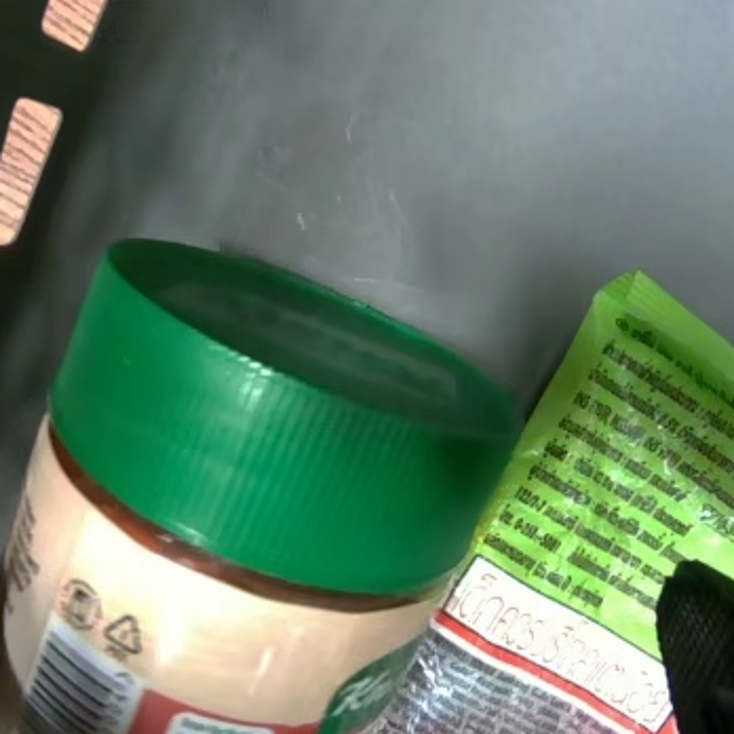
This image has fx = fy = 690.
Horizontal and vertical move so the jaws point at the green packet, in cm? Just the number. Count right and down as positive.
6.1, -0.4
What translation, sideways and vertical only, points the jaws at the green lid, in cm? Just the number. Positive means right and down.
-0.5, -3.4
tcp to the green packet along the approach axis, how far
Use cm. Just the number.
2.7
